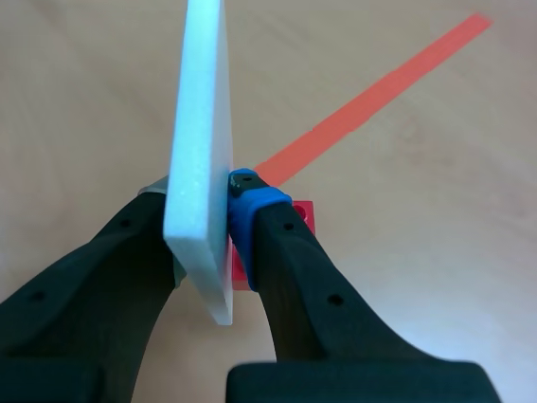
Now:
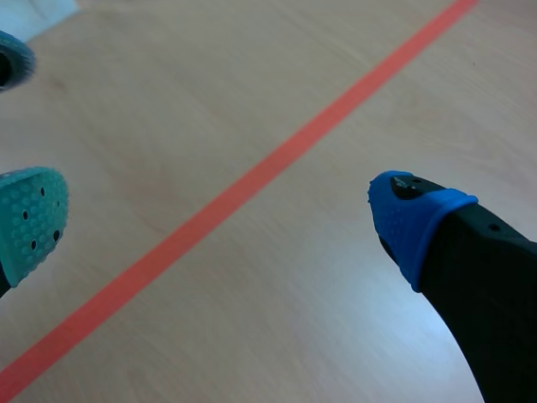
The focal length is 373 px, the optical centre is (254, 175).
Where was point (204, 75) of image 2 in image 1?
[144, 81]
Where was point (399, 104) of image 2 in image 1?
[398, 136]
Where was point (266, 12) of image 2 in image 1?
[235, 15]
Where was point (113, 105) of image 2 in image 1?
[11, 111]
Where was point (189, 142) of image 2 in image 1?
[107, 168]
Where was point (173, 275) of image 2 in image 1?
hidden
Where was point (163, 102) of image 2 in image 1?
[81, 112]
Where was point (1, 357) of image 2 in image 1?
out of view
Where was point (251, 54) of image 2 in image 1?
hidden
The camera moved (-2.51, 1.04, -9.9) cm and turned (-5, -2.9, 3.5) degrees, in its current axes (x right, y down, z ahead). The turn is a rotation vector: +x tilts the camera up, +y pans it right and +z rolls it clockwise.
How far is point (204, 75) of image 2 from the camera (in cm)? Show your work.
Match in image 1: (144, 81)
Lens distortion: small
Corrected for the turn = (144, 81) rotated by (5, 2.9, -3.5) degrees = (155, 54)
Parallax in x = 155 - 204 = -49 px
Pixels from centre = 155 - 254 = -99 px
Depth = (focal length × move right - pixels from centre × move ahead) / parallax = (373 × (-2.51) - (-99) × (-9.9)) / (-49) = (-936.23 - 980.1) / (-49) = -1916.33 / (-49) = 39.1 cm
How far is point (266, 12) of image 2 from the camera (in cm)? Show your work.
Match in image 1: (235, 15)
Lens distortion: small
Corrected for the turn = (235, 15) rotated by (5, 2.9, -3.5) degrees = (242, -24)
Parallax in y = -24 - 12 = -36 px
Pixels from centre = -24 - 175 = -199 px
Depth = (focal length × move down - pixels from centre × move ahead) / parallax = (373 × 1.04 - (-199) × (-9.9)) / (-36) = (387.92 - 1970.1) / (-36) = -1582.18 / (-36) = 43.9 cm
